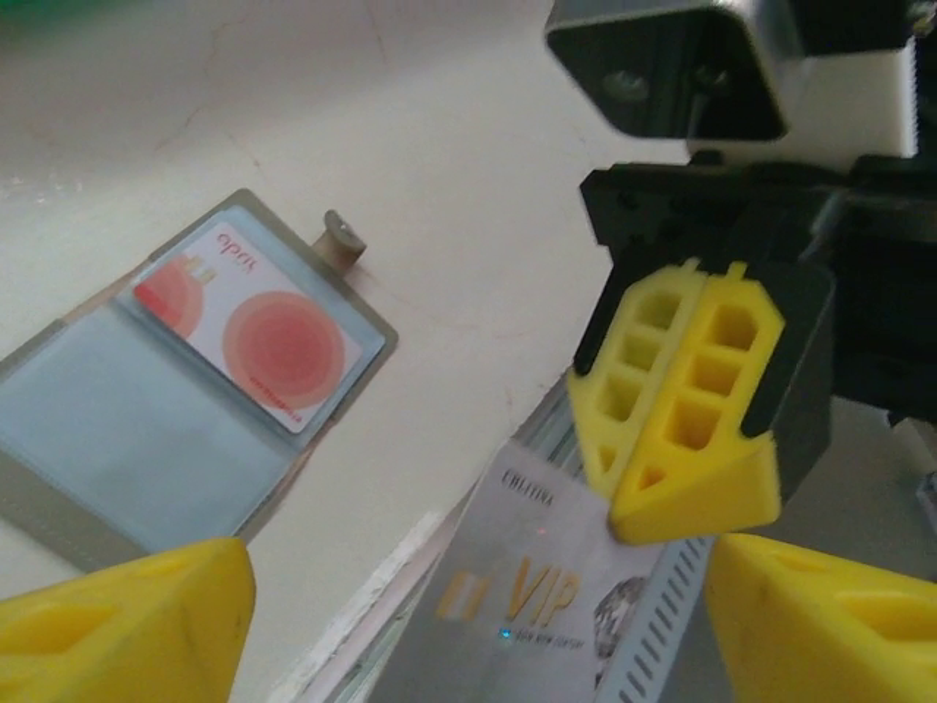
Vector, fingertips to the grey credit card marked VIP, camera axes x right, y down, z forward, millimeters. (15, 18, 27)
